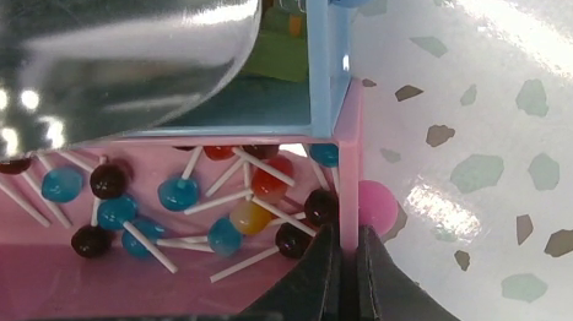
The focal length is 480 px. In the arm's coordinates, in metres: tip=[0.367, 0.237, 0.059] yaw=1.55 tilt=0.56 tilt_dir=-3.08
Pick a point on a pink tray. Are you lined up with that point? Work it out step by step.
Pink tray: at (17, 271)
Going straight down, the gripper lands at: (355, 190)
Gap right in the image ≈ -0.133 m
Gap up in the image ≈ -0.032 m
Image right, in the arm's axes = (cos(yaw), sin(yaw)) = (cos(1.55), sin(1.55)) = (0.021, 1.000)
Image up, in the arm's axes = (-sin(yaw), cos(yaw)) = (-1.000, 0.021)
Move = gap right * image right + gap up * image up = -0.133 * (0.021, 1.000) + (-0.032) * (-1.000, 0.021) = (0.029, -0.134) m
Target = tip + move = (0.367, 0.237) + (0.029, -0.134) = (0.396, 0.103) m
Length of the move = sqrt(0.029^2 + (-0.134)^2) = 0.137 m
Lined up (within 0.02 m)? 0.137 >= 0.02, so no
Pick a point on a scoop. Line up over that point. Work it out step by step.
Scoop: at (107, 1)
Going straight down, the gripper lands at: (355, 190)
Gap right in the image ≈ -0.042 m
Gap up in the image ≈ 0.067 m
Image right, in the arm's axes = (cos(yaw), sin(yaw)) = (cos(1.55), sin(1.55)) = (0.021, 1.000)
Image up, in the arm's axes = (-sin(yaw), cos(yaw)) = (-1.000, 0.021)
Move = gap right * image right + gap up * image up = -0.042 * (0.021, 1.000) + 0.067 * (-1.000, 0.021) = (-0.068, -0.041) m
Target = tip + move = (0.367, 0.237) + (-0.068, -0.041) = (0.299, 0.196) m
Length of the move = sqrt((-0.068)^2 + (-0.041)^2) = 0.079 m
Lined up before the move (within 0.02 m)? 0.079 >= 0.02, so no
